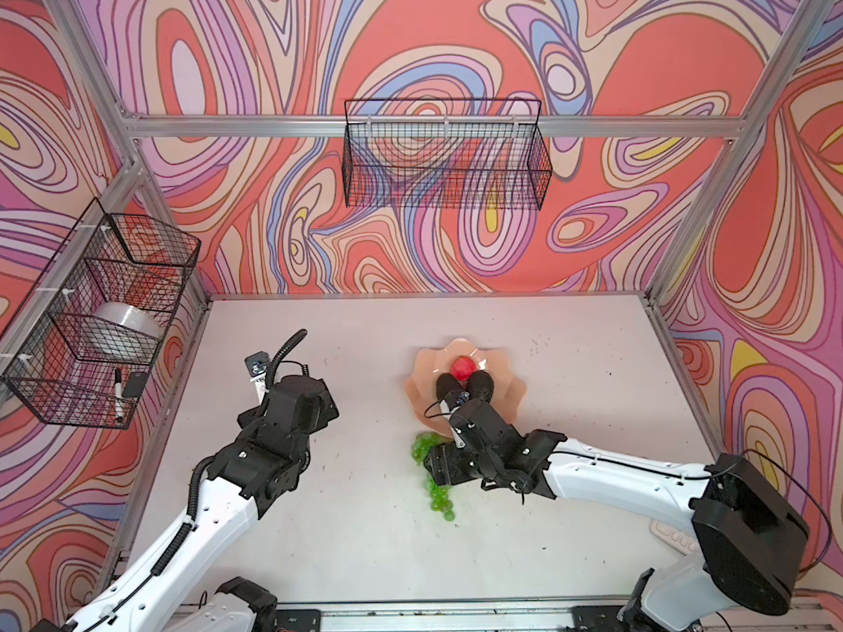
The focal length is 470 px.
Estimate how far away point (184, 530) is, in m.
0.47
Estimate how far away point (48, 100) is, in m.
0.75
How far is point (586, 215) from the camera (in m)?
1.11
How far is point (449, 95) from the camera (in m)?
0.91
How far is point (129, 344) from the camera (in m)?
0.73
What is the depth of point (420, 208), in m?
1.10
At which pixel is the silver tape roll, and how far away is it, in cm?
(125, 328), 70.8 cm
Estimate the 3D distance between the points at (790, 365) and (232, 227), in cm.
116.0
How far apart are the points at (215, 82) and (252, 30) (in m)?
0.12
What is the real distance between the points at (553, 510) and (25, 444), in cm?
86.3
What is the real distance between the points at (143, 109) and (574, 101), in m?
0.82
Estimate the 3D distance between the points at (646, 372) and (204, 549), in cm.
98.9
